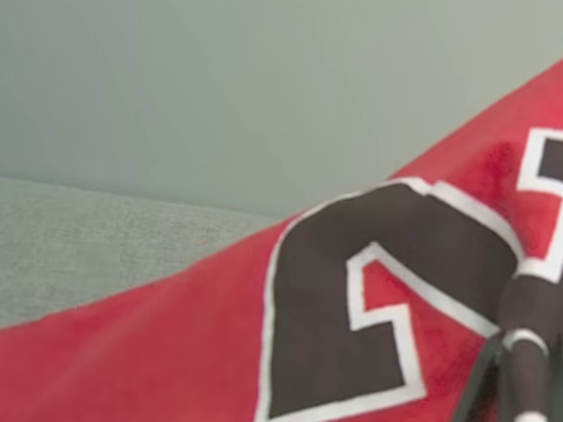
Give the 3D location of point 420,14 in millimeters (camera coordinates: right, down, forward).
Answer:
(109, -158, 548)

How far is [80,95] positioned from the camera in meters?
0.631

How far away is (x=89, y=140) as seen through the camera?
2.167 ft

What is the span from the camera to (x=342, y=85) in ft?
1.958

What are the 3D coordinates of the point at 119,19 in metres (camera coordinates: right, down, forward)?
(-0.114, -0.142, 0.583)

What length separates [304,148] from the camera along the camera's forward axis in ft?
2.115

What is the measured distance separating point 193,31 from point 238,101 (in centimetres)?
6.6

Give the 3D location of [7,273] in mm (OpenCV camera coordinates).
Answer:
(-97, 25, 288)

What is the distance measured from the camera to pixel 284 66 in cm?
59.2

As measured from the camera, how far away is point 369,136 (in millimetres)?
630

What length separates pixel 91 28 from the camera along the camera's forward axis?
59.1 cm

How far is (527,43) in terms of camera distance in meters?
0.552

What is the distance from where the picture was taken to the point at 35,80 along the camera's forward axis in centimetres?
62.6
